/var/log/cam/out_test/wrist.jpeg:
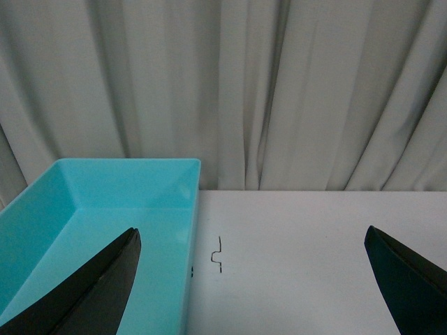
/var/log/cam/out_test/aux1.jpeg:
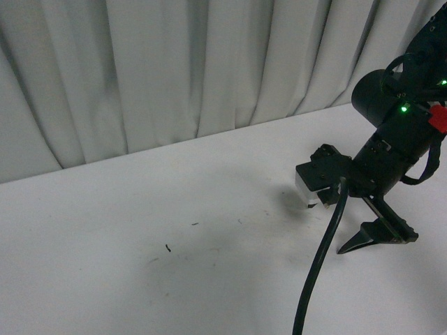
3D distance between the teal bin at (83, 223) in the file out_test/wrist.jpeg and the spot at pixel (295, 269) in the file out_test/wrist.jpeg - 356mm
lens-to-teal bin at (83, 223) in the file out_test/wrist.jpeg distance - 476mm
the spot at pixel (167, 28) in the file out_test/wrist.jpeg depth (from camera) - 397mm
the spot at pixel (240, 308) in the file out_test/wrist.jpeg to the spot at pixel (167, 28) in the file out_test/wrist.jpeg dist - 396mm
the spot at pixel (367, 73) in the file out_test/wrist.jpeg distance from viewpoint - 444mm
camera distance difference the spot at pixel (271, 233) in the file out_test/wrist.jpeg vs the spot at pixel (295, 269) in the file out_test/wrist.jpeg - 62mm
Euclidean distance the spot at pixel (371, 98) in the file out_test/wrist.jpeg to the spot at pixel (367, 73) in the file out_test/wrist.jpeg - 46mm
